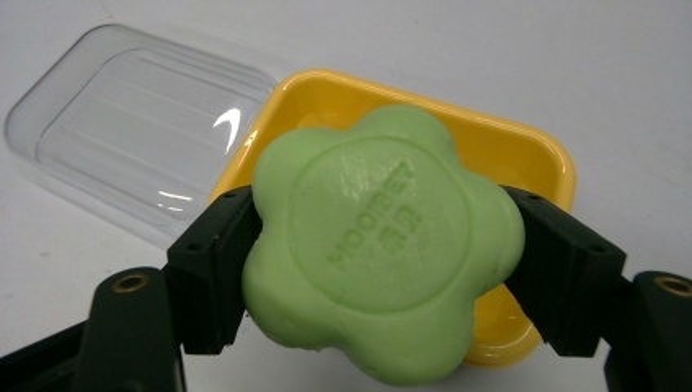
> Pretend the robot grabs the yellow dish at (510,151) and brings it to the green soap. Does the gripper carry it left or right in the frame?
left
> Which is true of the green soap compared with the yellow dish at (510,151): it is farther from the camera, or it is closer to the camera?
closer
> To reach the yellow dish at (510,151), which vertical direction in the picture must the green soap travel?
up
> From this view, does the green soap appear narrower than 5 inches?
yes
